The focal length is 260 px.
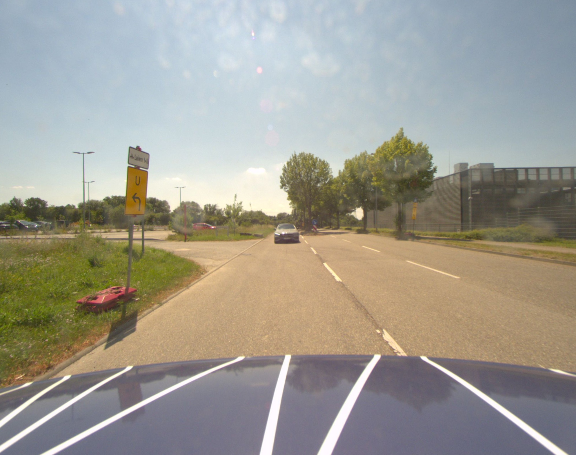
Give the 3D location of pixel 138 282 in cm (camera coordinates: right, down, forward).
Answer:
(-372, 137, 659)

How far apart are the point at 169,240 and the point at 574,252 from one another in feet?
76.5

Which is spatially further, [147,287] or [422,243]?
[422,243]

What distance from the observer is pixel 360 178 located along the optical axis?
2990cm

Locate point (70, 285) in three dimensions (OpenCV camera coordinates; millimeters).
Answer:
(-4942, 1303, 6031)

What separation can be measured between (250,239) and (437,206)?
27.7m

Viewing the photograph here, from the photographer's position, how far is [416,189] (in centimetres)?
1924

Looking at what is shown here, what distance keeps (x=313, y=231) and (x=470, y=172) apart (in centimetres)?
1936

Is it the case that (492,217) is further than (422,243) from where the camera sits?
Yes

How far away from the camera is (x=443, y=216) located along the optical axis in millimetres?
35314

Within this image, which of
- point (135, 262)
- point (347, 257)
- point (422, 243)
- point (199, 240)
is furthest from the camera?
point (199, 240)

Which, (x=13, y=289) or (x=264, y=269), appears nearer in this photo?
(x=13, y=289)

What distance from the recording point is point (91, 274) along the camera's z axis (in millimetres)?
7014

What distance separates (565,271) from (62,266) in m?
14.6

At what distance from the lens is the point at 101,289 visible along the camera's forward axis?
6055 millimetres

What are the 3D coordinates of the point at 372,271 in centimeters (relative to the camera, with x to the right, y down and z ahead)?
(274, 140, 853)

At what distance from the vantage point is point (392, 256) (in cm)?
1142

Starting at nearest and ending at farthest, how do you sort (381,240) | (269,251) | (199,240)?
(269,251) < (381,240) < (199,240)

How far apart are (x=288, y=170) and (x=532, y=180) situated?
2807 cm

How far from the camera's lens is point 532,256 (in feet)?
30.2

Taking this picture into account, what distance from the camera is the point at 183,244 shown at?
1829 cm

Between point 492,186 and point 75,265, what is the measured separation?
37.2 m

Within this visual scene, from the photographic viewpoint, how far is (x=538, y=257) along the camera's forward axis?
8.86 meters
